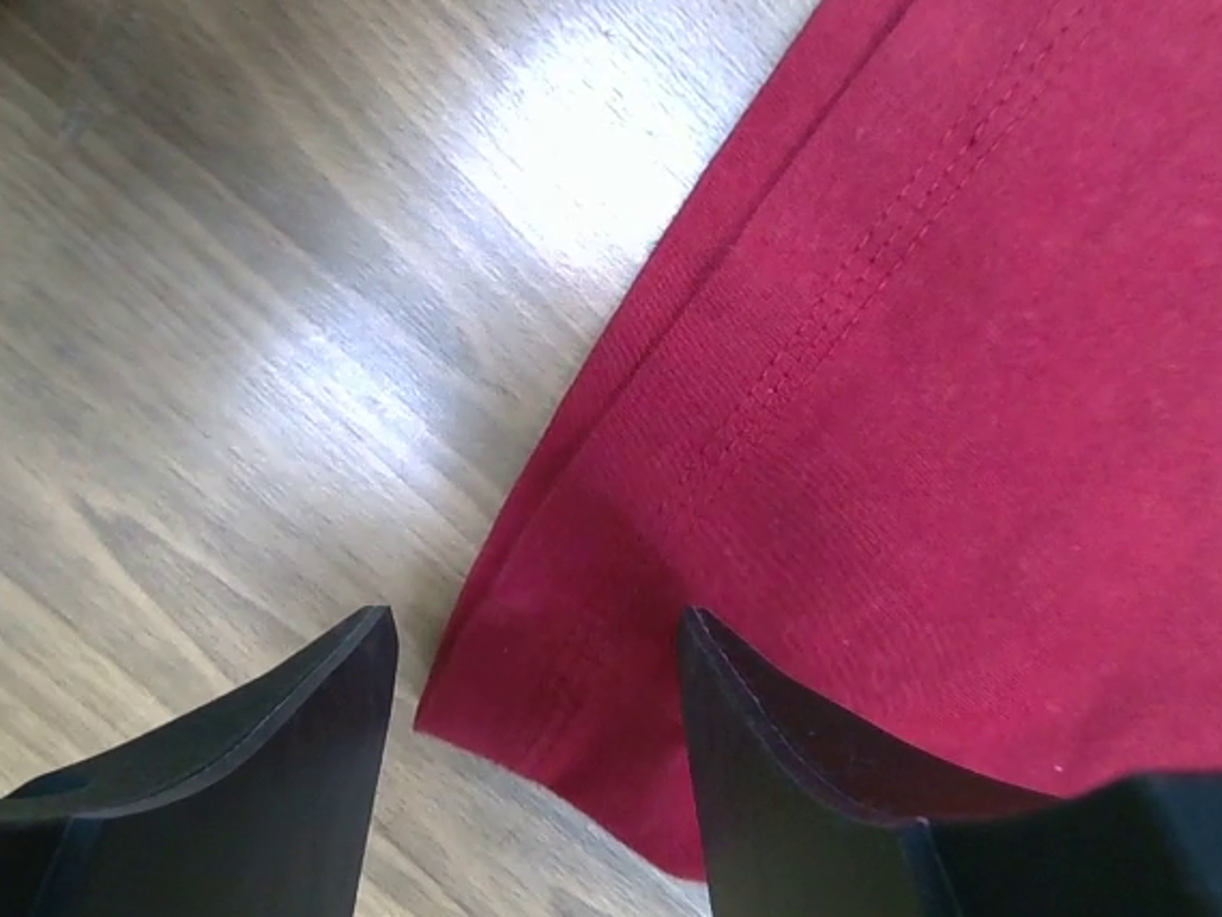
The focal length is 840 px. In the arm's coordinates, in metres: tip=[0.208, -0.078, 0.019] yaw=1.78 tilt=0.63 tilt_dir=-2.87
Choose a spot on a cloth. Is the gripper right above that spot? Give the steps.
Cloth: pixel (909, 413)
Going straight down, the gripper lands at: (536, 613)
Offset right in the image: about 0.065 m
Offset up in the image: about 0.037 m
Image right, in the arm's axes = (cos(yaw), sin(yaw)) = (cos(1.78), sin(1.78)) = (-0.208, 0.978)
Image up, in the arm's axes = (-sin(yaw), cos(yaw)) = (-0.978, -0.208)
Move = offset right * image right + offset up * image up = 0.065 * (-0.208, 0.978) + 0.037 * (-0.978, -0.208) = (-0.050, 0.056) m
Target = tip + move = (0.208, -0.078) + (-0.050, 0.056) = (0.158, -0.022) m
Distance to move = sqrt((-0.050)^2 + 0.056^2) = 0.075 m
Lined up (within 0.02 m)? 0.075 >= 0.02, so no
